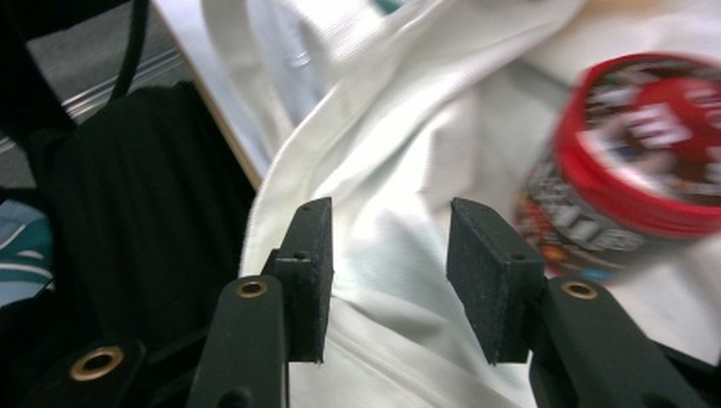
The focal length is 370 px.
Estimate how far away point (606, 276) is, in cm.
14.5
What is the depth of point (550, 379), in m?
0.064
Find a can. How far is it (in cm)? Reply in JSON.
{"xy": [647, 160], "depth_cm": 10.6}
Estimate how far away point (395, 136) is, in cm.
14.8
